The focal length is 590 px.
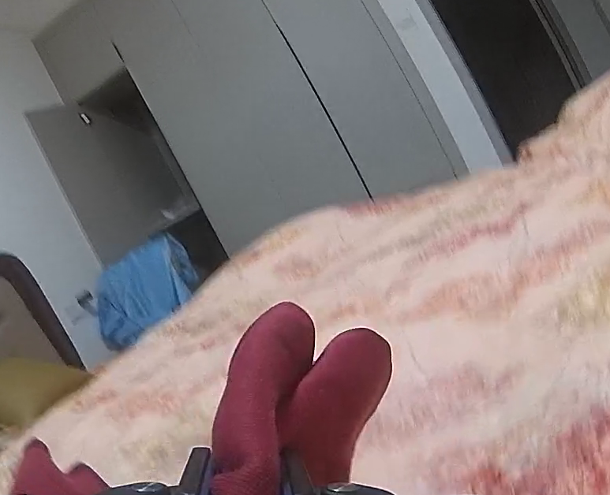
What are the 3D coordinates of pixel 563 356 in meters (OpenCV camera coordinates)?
(0.195, 0.076, 0.408)

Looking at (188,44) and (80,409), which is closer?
(80,409)

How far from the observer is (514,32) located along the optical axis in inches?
148.47

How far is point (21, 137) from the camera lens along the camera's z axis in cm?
274.1

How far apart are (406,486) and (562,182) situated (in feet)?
2.314

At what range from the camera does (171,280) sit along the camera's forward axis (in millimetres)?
2652

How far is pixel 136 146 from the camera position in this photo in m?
3.587

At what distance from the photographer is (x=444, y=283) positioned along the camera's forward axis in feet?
2.464

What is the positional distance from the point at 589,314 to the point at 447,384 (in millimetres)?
132

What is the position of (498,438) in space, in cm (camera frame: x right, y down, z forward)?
(13.0, 12.2, 36.2)

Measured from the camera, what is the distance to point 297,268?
146.5cm

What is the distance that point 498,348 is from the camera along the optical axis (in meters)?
0.485

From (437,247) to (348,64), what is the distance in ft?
6.494

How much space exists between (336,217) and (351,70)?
4.369 ft

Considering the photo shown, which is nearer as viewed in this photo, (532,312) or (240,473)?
(240,473)

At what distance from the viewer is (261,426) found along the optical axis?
0.128 metres

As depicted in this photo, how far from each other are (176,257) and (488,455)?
8.181ft

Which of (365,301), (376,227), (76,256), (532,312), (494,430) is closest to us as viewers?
(494,430)

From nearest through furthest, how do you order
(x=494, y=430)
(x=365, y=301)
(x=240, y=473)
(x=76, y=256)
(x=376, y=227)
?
(x=240, y=473)
(x=494, y=430)
(x=365, y=301)
(x=376, y=227)
(x=76, y=256)

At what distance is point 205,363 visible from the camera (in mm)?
962

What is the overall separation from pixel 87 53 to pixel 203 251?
4.359 feet

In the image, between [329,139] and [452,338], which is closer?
[452,338]

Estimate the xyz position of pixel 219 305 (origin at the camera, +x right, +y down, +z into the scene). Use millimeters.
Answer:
(-209, 142, 1438)
